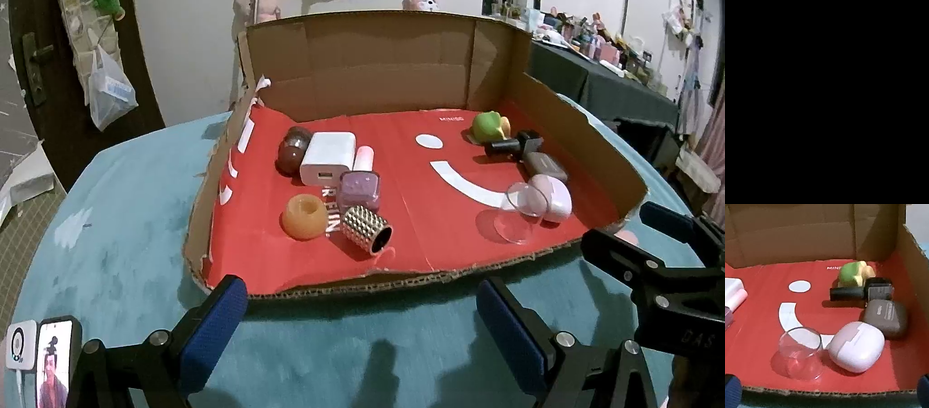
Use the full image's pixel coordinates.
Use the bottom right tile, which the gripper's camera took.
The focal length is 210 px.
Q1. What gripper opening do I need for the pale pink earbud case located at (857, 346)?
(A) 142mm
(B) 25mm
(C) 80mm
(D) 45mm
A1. (D)

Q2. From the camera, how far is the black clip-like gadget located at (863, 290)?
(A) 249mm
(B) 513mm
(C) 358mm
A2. (A)

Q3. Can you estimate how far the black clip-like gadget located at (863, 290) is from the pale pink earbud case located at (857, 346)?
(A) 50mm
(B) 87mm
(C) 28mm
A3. (B)

